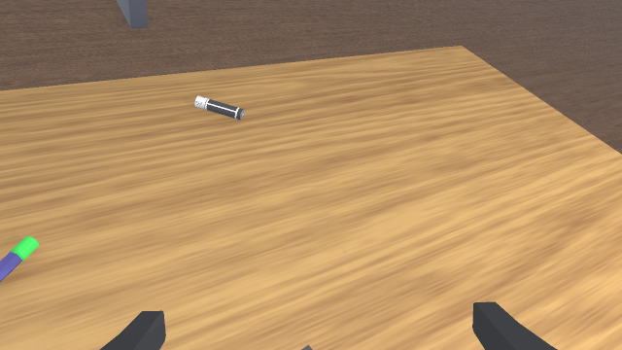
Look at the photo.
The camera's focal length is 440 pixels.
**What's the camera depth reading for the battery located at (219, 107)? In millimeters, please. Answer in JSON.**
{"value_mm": 395}

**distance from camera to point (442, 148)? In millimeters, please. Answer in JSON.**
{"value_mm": 427}

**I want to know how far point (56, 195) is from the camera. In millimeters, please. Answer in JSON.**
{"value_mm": 299}

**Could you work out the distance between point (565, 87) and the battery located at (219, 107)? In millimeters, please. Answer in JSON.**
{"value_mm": 2282}

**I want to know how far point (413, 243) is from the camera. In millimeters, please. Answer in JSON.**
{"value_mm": 326}

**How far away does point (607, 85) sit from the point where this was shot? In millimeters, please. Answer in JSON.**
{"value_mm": 2323}

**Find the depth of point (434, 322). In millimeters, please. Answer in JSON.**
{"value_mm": 278}

